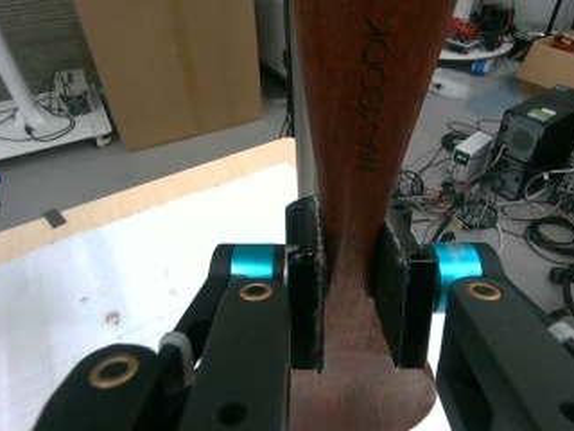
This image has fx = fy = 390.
distance from camera to point (330, 103)?
Answer: 6.8 cm.
distance from camera to point (411, 266)?
Answer: 7.5 cm.
distance from camera to point (382, 96)?
Answer: 6.5 cm.
distance from camera to point (442, 63)?
Answer: 277.1 cm.
distance from camera to point (65, 149)?
Answer: 202.5 cm.
distance from camera to point (365, 324)?
Answer: 10.2 cm.
Along the viewing direction, how far away is point (212, 20)?
Answer: 178.8 cm.
